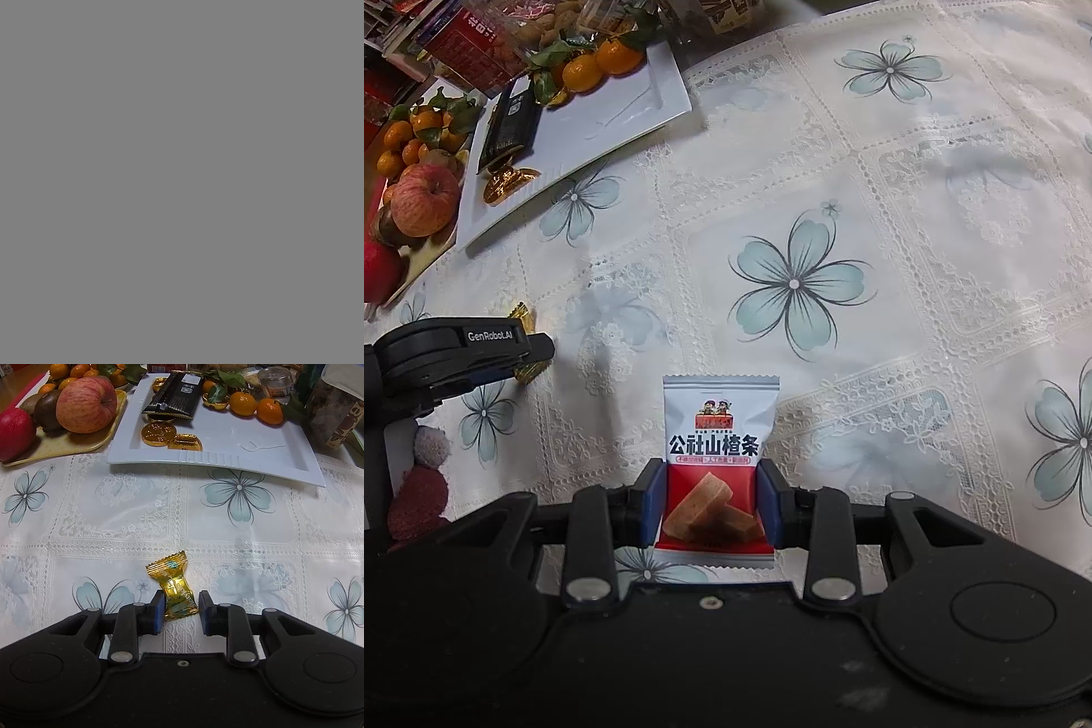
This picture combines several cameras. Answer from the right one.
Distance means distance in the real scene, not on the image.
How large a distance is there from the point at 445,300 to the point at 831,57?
1.307 ft

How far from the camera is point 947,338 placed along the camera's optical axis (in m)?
0.189

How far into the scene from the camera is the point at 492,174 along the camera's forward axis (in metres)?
0.336

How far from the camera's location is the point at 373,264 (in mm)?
335

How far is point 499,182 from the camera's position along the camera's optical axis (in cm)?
32.3

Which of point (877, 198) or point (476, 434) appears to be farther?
point (476, 434)

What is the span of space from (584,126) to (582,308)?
0.176 meters

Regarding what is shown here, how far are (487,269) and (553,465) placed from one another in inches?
7.48

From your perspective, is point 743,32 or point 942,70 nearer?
point 942,70

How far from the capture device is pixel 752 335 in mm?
224

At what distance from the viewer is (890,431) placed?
0.624 ft

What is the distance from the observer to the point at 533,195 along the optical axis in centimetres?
28.5

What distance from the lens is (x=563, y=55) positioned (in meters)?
0.294

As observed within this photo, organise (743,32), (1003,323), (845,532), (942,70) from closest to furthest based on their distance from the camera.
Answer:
(845,532) → (1003,323) → (942,70) → (743,32)

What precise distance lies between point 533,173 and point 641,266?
0.515ft

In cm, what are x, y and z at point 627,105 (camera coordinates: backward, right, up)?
(-29.2, -8.2, 21.5)

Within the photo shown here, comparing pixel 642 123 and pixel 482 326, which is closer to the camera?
pixel 482 326

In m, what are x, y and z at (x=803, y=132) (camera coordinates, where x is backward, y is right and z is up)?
(-0.237, 0.049, 0.149)

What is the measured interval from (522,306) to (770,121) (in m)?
0.219

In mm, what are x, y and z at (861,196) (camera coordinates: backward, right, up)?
(-217, 76, 95)

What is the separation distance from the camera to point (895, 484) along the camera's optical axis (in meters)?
0.185

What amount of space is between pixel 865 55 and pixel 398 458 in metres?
0.379

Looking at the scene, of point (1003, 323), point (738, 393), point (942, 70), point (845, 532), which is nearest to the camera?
point (845, 532)
